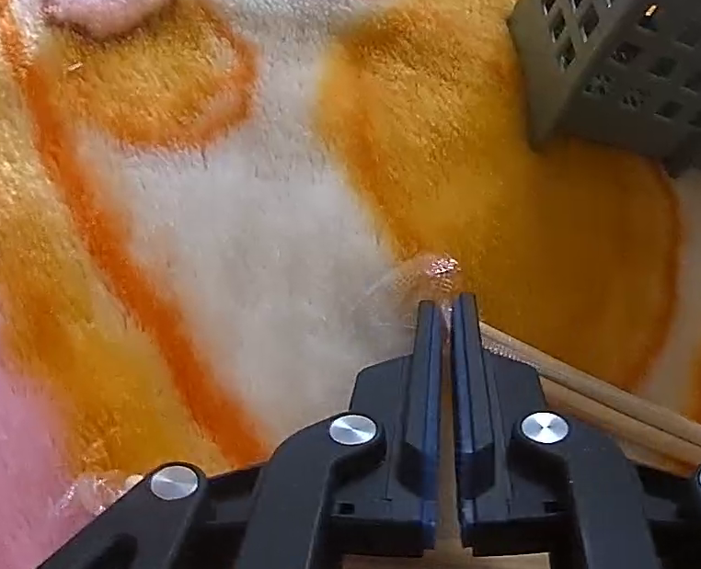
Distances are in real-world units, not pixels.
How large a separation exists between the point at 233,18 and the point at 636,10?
114mm

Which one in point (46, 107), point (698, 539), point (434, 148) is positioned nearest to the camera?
point (698, 539)

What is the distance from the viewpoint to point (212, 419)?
0.112 metres

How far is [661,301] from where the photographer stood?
15.1 cm

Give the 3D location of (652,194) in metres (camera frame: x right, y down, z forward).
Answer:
(0.100, -0.028, 0.169)

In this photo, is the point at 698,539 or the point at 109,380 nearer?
the point at 698,539

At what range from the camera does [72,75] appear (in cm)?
13.3

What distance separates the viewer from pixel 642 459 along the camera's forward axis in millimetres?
128

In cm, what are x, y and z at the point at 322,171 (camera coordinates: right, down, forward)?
(-0.7, -2.8, 14.1)

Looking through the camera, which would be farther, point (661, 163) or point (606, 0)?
point (661, 163)

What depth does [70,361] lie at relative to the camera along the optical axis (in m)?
0.108

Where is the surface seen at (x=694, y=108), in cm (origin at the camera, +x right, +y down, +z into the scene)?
(10.8, -5.3, 15.0)

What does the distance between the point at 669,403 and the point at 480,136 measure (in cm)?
9.5

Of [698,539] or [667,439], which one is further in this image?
[667,439]

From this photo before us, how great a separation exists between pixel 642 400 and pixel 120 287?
0.131 metres

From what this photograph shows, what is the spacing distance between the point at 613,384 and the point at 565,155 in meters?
0.074

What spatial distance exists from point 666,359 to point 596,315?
2.7 centimetres

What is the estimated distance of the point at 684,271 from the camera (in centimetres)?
15.8

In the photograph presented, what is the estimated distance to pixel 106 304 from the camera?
0.114 m

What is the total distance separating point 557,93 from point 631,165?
42mm

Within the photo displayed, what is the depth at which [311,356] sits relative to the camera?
12.2 cm

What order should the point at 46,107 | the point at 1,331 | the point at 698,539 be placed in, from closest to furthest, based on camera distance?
the point at 698,539 < the point at 1,331 < the point at 46,107

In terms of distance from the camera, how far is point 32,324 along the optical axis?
0.108 m
